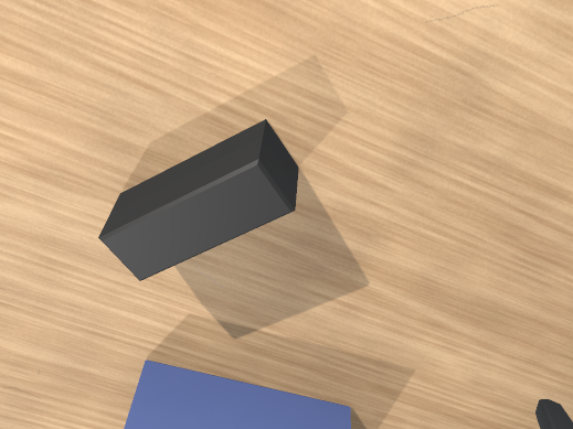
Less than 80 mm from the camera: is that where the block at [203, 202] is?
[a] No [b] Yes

[a]

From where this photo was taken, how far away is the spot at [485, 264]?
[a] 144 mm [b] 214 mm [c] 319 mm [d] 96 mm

[b]

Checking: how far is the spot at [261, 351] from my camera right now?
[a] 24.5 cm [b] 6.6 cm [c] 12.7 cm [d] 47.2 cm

[a]

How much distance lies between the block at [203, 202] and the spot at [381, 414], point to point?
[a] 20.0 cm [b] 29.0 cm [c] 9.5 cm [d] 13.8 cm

[d]

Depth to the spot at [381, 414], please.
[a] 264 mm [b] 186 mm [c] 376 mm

[a]

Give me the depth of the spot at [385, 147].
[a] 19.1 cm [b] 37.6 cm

[a]

